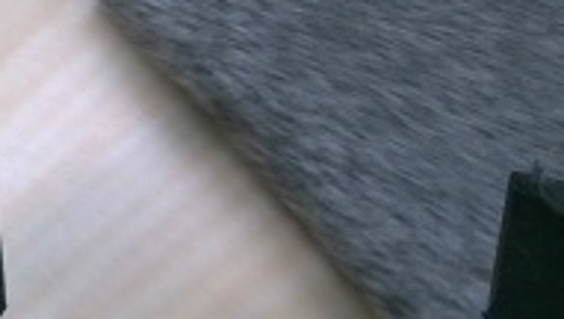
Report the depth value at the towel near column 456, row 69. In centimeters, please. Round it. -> 18 cm
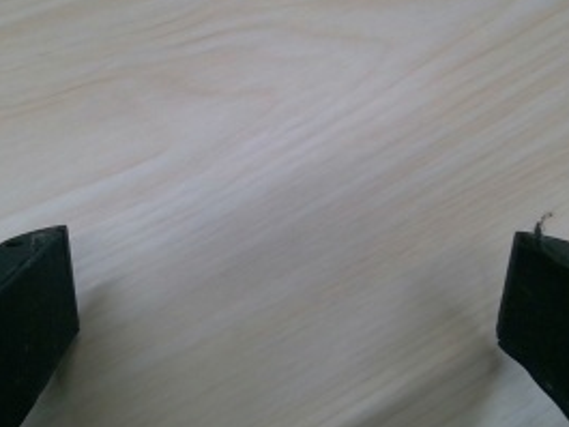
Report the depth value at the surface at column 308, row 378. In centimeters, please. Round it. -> 9 cm
